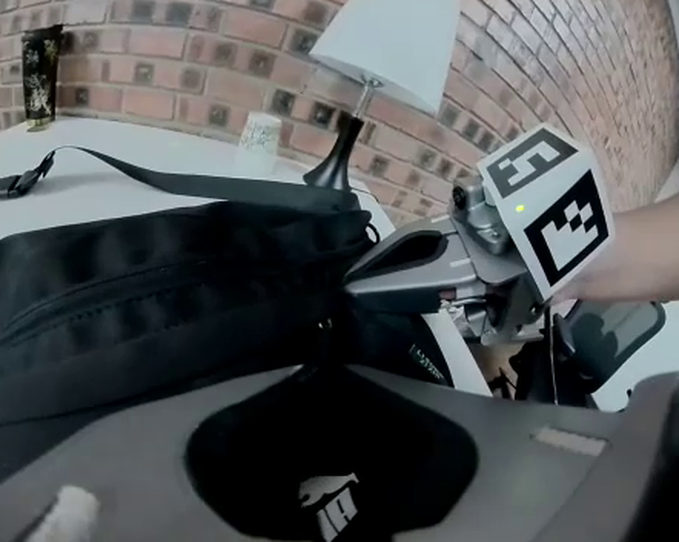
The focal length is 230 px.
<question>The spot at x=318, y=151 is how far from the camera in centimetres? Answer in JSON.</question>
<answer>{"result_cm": 46.1}</answer>
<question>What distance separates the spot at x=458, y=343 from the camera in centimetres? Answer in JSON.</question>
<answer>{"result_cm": 24.1}</answer>
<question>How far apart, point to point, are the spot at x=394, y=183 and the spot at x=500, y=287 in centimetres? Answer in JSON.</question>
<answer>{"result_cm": 48.2}</answer>
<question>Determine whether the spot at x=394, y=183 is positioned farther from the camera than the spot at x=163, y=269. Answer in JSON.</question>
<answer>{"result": true}</answer>
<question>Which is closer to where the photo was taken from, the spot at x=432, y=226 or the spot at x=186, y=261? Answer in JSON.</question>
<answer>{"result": "spot at x=186, y=261"}</answer>
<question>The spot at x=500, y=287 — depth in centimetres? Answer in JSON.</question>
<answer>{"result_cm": 13.4}</answer>
